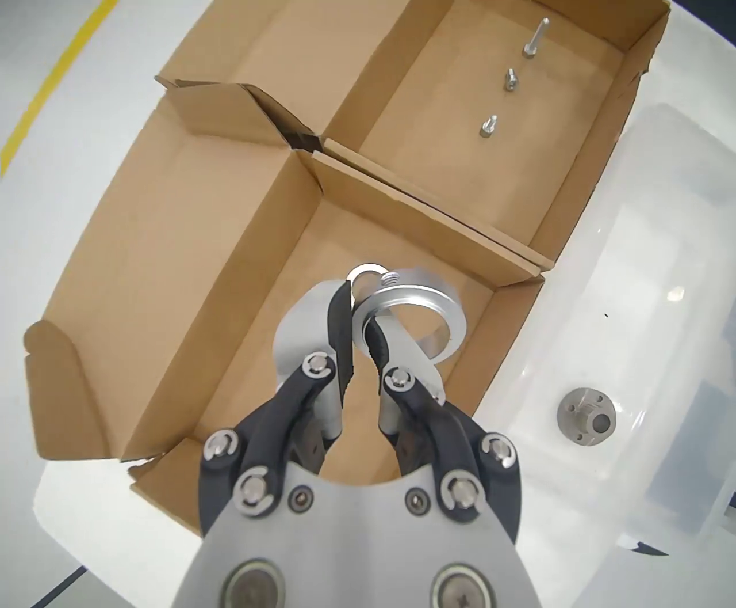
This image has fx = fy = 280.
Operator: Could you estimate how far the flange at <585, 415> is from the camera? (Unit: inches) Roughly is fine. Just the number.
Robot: 10
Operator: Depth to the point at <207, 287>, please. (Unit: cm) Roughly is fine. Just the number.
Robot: 23
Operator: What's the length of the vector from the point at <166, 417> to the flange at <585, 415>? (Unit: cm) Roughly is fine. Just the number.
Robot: 39
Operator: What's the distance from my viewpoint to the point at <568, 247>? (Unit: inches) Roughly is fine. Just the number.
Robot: 11
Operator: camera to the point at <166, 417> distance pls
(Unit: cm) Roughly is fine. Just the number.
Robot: 24
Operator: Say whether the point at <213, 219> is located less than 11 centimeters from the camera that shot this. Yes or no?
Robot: no
